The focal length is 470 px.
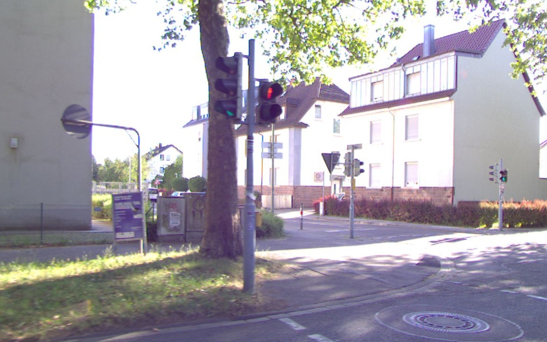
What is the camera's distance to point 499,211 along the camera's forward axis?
2310 cm

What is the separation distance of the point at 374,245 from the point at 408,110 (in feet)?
65.0

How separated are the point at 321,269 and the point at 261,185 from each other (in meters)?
38.1

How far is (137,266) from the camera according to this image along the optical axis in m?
7.35

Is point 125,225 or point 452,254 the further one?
point 452,254

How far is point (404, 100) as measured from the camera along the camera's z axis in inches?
1239

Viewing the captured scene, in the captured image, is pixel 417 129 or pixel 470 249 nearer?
pixel 470 249

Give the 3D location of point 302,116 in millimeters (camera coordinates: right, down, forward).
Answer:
(2589, -4748, 43388)

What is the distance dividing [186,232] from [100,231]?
10.00 ft

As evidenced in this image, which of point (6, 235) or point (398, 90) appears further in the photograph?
point (398, 90)

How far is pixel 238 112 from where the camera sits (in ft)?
21.0

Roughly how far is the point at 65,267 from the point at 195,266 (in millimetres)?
1952

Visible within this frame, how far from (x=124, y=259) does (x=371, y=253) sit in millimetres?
6210

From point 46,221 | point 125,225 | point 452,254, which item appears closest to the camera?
point 125,225

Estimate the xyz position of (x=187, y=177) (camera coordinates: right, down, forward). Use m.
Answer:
(-9.96, 0.82, 54.99)

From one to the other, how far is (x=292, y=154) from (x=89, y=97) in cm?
2728

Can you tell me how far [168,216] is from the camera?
13.7m

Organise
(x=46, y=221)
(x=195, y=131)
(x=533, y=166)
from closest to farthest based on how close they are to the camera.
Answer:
(x=46, y=221)
(x=533, y=166)
(x=195, y=131)

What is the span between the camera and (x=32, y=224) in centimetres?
1571

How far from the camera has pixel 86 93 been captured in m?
16.7

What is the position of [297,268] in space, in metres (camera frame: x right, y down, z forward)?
(0.43, 1.68, 8.52)

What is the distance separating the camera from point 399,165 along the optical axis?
106 ft

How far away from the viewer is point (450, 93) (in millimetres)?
29058
